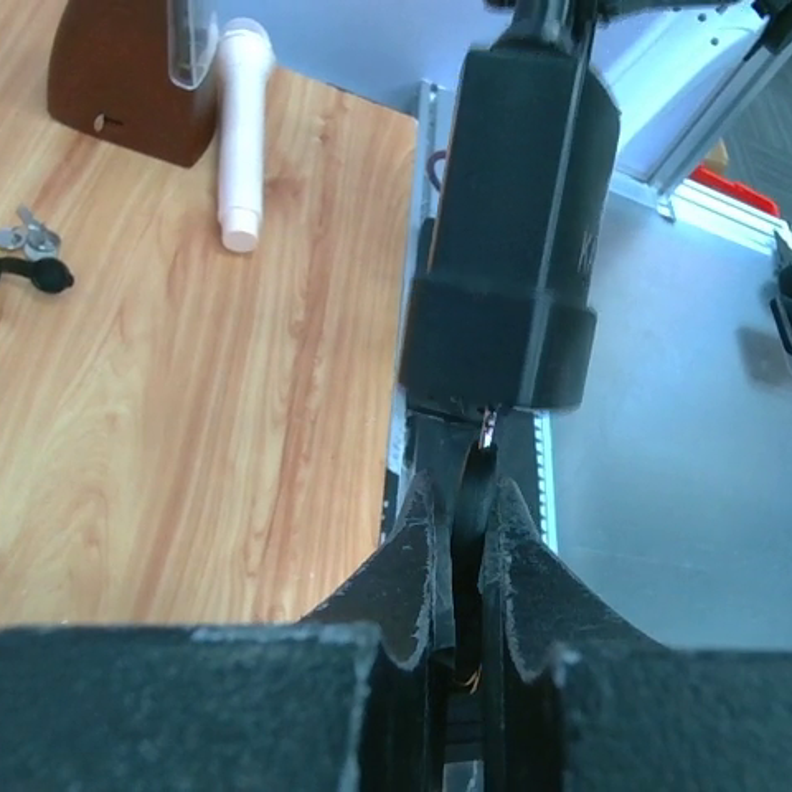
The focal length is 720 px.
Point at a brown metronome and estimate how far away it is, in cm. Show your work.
Location: (131, 83)
Endpoints: (48, 83), (213, 83)
Size in the image = 213 - 48 = 165 px
Real size: about 11.1 cm
Distance from the camera = focal length * real size / size in the image = 720 * 11.1 / 165 = 48.4 cm
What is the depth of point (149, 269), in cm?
48.5
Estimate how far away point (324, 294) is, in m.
0.538
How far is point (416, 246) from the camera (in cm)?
61.0
